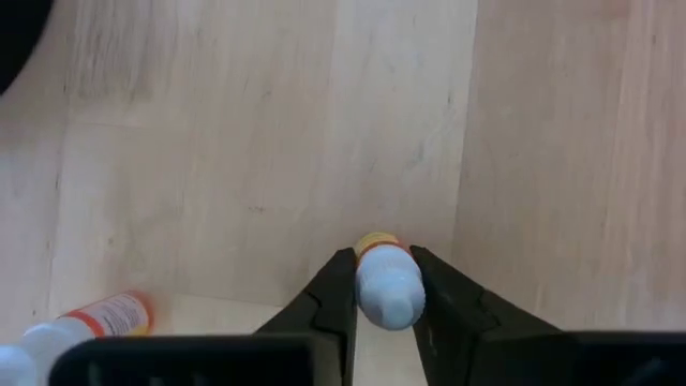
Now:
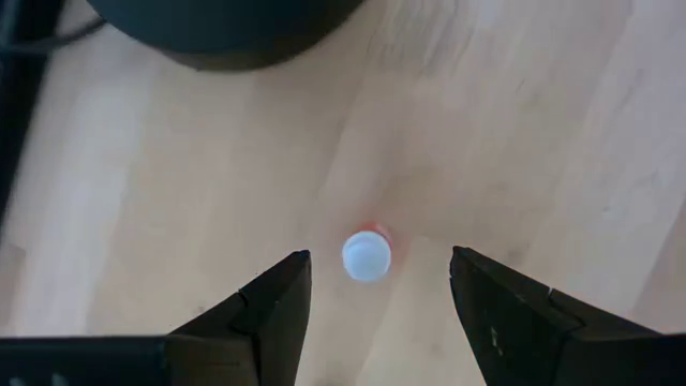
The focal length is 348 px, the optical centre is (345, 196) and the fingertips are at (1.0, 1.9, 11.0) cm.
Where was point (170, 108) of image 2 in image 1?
out of view
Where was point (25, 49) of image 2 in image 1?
out of view
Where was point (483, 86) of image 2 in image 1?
[206, 92]
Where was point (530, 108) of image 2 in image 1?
[264, 106]
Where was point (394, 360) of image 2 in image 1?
out of view
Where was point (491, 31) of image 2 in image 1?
[199, 24]
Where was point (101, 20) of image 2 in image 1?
out of view
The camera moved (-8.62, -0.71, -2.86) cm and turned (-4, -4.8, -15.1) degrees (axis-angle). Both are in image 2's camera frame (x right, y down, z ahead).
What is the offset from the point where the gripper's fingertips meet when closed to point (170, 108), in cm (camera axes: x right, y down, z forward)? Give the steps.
Match in image 1: out of view, so can't triangulate
Depth by eye: about 17.1 cm
Right of the camera = (x - centre x) * depth / focal length = (170 - 345) * 17.1 / 348 = -8.6 cm
Down from the camera = (y - centre y) * depth / focal length = (108 - 196) * 17.1 / 348 = -4.3 cm
Offset = (right, down, depth) - fingertips = (-8.6, -4.3, 17.1) - (1.0, 1.9, 11.0) = (-9.6, -6.2, 6.1) cm
If I closed now, would that point be between the fingertips? no
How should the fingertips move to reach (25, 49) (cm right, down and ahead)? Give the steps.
Match in image 1: out of view, so can't triangulate
Depth by eye: about 16.0 cm
Right of the camera: about -14.9 cm
Down from the camera: about -6.8 cm
Offset = (right, down, depth) - fingertips = (-14.9, -6.8, 16.0) - (1.0, 1.9, 11.0) = (-15.9, -8.7, 5.0) cm
If I closed now, would that point be between the fingertips? no
